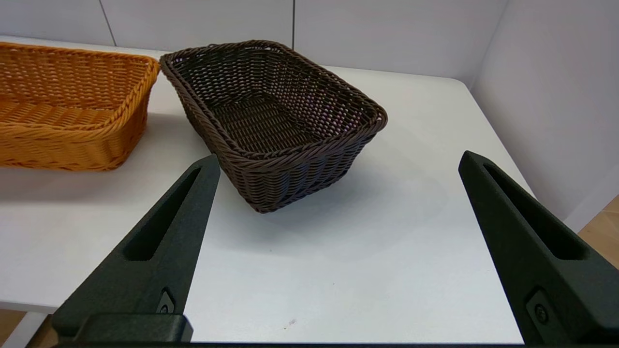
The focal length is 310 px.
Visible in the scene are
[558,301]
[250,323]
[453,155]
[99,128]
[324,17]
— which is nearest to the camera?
[558,301]

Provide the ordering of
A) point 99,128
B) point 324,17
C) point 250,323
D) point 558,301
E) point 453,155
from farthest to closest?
point 324,17 > point 453,155 > point 99,128 > point 250,323 > point 558,301

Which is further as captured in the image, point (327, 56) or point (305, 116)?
point (327, 56)

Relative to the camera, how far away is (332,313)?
0.323 meters

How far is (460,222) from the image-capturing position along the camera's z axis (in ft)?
1.405

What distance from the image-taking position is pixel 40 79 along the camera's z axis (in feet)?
1.784

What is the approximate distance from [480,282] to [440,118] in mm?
376

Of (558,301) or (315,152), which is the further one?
(315,152)

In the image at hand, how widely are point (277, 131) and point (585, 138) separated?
1.495ft

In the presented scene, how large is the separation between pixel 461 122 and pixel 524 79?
0.130 m

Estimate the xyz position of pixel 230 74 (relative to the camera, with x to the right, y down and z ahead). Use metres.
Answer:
(-0.150, -0.188, 0.587)

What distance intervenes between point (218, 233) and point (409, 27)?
627mm

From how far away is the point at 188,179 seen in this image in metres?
0.102

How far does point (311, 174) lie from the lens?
16.00 inches

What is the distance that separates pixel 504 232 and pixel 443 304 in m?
0.284

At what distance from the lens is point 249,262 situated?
365 mm

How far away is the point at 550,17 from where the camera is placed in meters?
0.525

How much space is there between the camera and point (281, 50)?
58.0 cm

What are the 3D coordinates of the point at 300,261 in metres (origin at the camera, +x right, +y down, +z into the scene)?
(-0.011, 0.103, 0.369)

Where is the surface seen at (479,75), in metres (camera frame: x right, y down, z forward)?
(0.416, -0.242, 0.760)

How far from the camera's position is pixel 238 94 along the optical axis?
0.611m

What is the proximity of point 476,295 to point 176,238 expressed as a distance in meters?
0.365

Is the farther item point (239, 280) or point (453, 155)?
point (453, 155)
